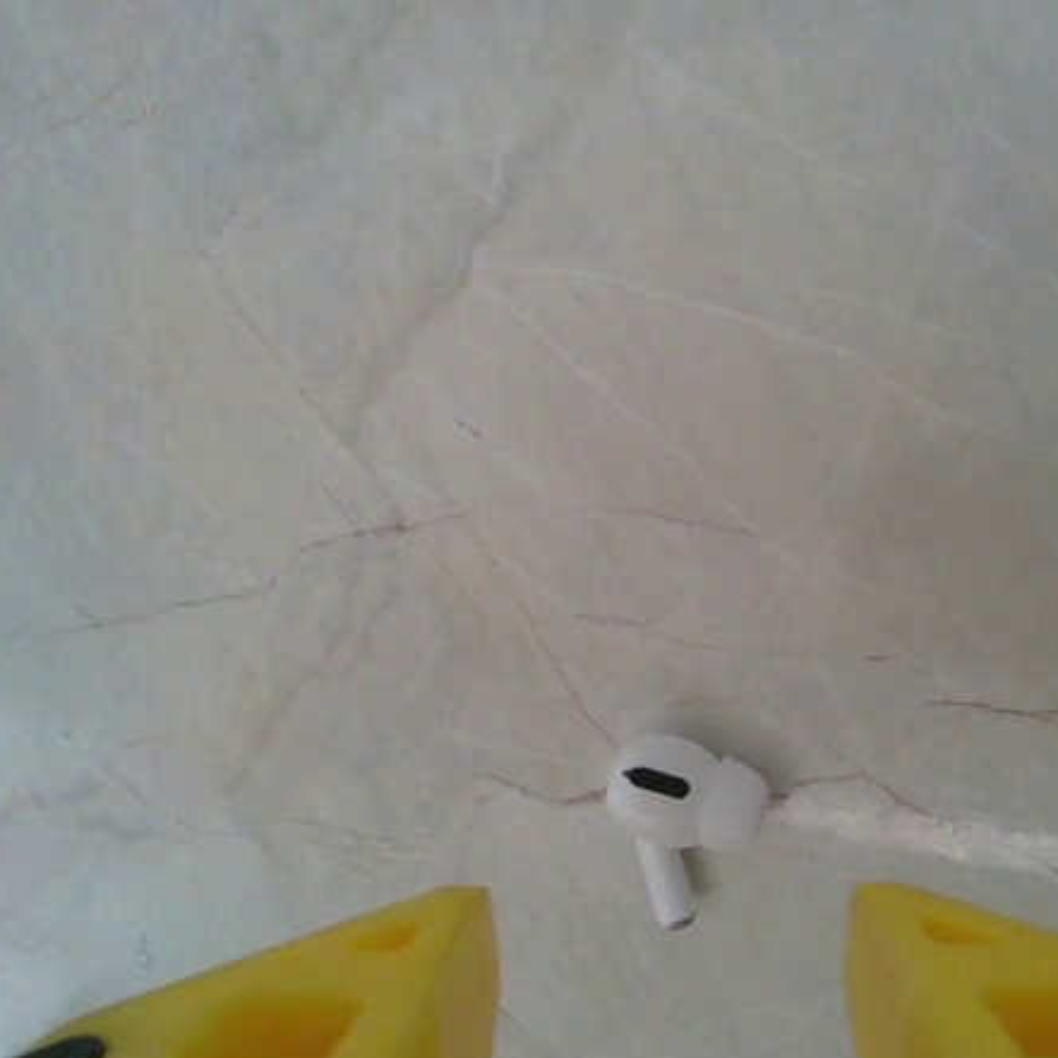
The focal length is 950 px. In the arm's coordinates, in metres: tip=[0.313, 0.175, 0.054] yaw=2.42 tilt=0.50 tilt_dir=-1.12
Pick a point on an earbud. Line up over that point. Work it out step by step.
Earbud: pixel (677, 797)
Going straight down, the gripper lands at: (810, 752)
Error right in the image ≈ -0.016 m
Error up in the image ≈ -0.006 m
Image right, in the arm's axes = (cos(yaw), sin(yaw)) = (cos(2.42), sin(2.42)) = (-0.751, 0.661)
Image up, in the arm's axes = (-sin(yaw), cos(yaw)) = (-0.661, -0.751)
Move = error right × image right + error up × image up = -0.016 × (-0.751, 0.661) + (-0.006) × (-0.661, -0.751) = (0.016, -0.006) m
Goal = tip + move = (0.313, 0.175) + (0.016, -0.006) = (0.329, 0.169) m
Length of the move = √(0.016² + (-0.006)²) = 0.017 m
Lined up before the move (within 0.02 m)? 0.017 < 0.02, so yes
